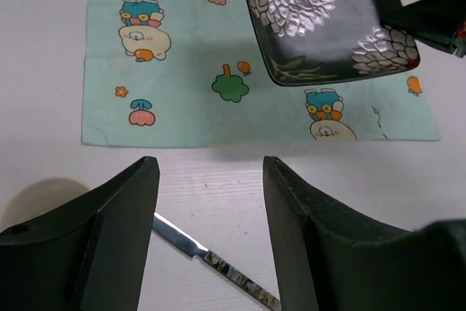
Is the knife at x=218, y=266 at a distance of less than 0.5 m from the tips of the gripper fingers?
Yep
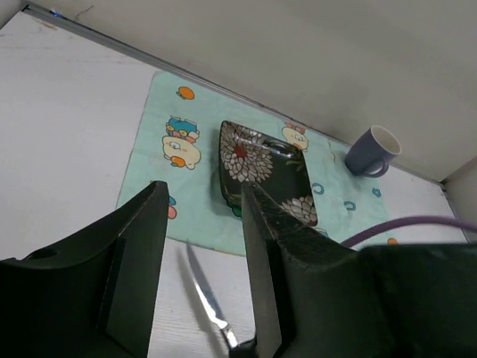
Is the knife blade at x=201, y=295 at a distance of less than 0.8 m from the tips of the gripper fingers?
Yep
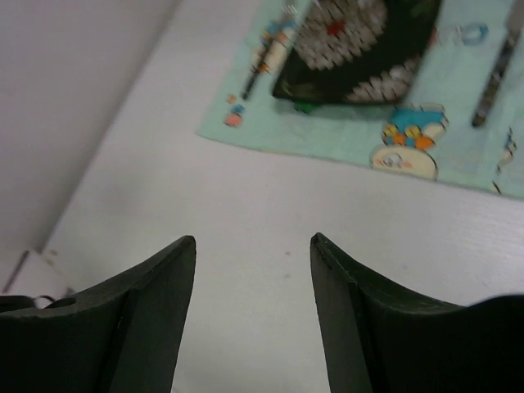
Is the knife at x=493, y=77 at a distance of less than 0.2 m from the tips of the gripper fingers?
Nope
